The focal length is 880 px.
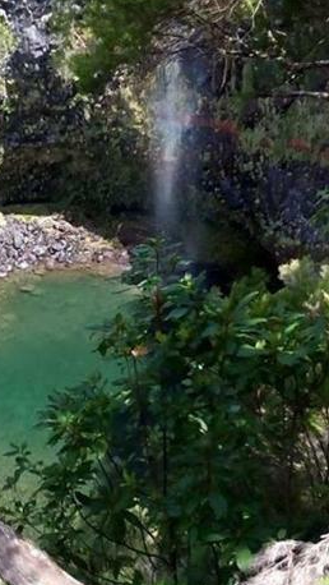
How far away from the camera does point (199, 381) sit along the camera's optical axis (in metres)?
2.65

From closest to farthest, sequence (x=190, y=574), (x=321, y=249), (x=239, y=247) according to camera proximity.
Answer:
(x=190, y=574) < (x=321, y=249) < (x=239, y=247)

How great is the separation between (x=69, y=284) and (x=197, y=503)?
9.40 m

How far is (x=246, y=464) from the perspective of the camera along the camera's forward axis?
2648 millimetres

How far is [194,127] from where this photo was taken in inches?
494

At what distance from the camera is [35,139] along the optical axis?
523 inches

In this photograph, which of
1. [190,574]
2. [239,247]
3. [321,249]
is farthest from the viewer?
[239,247]

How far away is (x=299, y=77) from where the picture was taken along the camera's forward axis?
3.67 meters

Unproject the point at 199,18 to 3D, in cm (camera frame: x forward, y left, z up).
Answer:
(282, -11, 85)

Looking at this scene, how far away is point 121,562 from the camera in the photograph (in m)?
3.05

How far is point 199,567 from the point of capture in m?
2.63

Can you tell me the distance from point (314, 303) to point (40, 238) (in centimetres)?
932

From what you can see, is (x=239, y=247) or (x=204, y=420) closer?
(x=204, y=420)

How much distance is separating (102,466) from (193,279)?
0.70m

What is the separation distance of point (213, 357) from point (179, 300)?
0.21 m

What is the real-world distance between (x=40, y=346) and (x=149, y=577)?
288 inches

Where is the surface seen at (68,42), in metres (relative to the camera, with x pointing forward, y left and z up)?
(5.14, 0.56, 1.43)

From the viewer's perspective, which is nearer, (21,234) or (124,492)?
(124,492)

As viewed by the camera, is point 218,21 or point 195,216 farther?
point 195,216

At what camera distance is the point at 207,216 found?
40.6 ft

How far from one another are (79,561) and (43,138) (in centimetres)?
1092

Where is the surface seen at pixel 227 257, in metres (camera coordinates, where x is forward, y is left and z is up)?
(11.53, -0.81, 0.45)

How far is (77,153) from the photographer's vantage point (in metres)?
13.5
